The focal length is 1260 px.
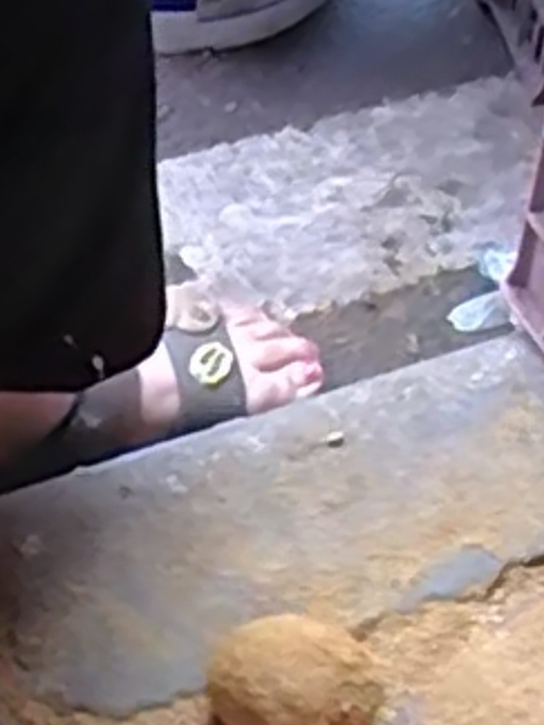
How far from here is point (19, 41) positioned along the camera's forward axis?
337 mm

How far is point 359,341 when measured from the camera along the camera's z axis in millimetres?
747

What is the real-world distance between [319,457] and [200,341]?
12.6 cm

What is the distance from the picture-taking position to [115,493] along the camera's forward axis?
0.571m

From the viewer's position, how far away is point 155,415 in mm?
656

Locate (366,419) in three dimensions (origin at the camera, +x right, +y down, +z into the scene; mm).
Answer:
(44, 26, 588)

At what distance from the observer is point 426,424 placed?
1.930ft

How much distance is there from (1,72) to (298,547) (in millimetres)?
276

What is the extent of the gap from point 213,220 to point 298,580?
0.324 m

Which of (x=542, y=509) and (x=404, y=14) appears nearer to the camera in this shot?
(x=542, y=509)

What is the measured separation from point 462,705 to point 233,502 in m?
0.131

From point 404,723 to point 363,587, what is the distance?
0.190 feet

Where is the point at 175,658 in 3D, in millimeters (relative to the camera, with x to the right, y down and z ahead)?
(-39, 120, 517)

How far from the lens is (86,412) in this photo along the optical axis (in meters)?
0.620

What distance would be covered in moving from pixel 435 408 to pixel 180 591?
0.150 m

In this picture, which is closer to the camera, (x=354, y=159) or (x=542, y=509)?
(x=542, y=509)

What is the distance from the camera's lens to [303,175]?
0.821m

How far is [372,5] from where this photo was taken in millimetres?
922

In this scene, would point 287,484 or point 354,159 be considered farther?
point 354,159

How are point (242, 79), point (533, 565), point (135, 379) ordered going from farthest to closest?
point (242, 79), point (135, 379), point (533, 565)

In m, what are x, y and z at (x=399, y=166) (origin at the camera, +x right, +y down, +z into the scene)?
(0.084, -0.129, 0.821)

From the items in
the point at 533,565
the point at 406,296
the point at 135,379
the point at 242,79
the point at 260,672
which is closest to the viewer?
the point at 260,672

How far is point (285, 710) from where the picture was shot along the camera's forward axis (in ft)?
1.541
